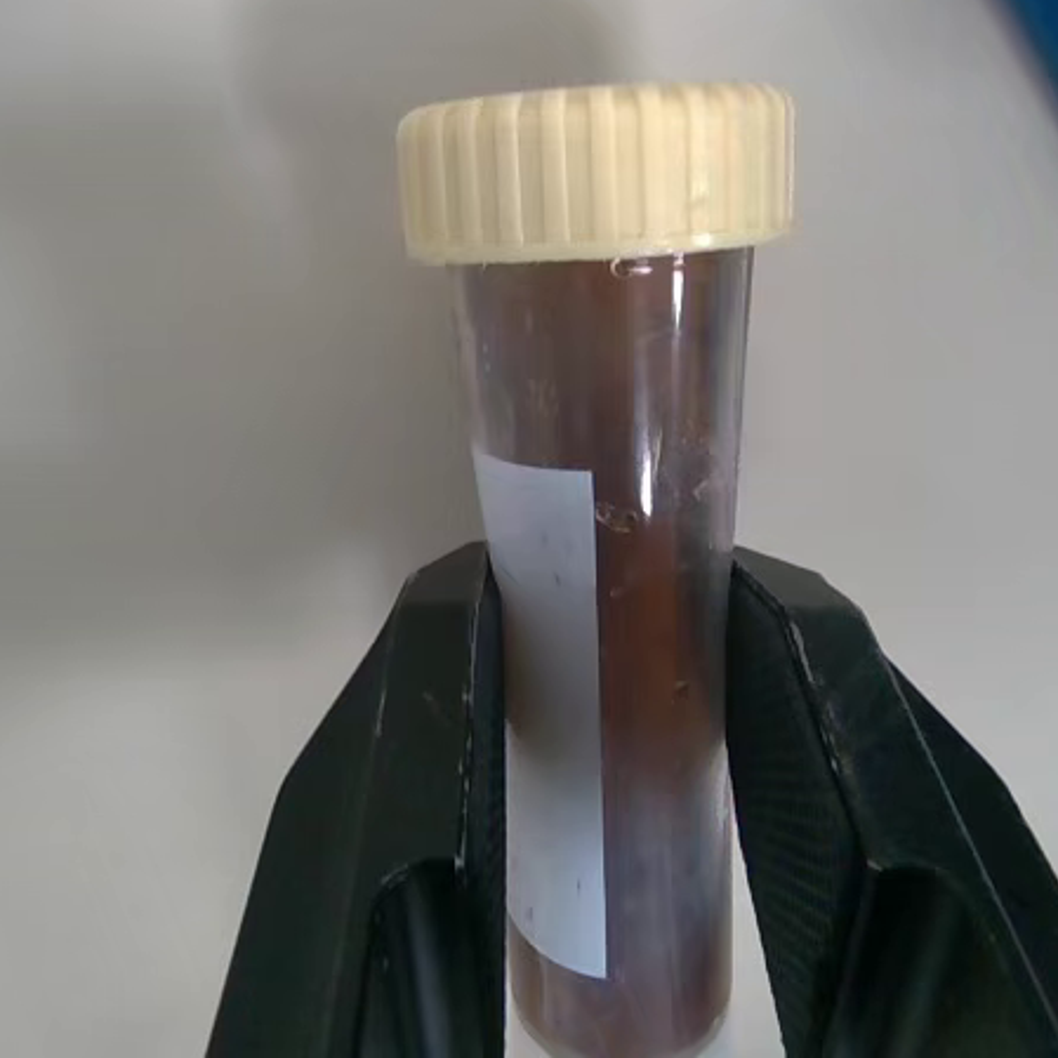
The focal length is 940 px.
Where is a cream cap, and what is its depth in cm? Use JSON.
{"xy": [623, 168], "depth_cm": 7.0}
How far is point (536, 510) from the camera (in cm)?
8.1
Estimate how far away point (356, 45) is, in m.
0.100
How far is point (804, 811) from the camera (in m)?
0.068
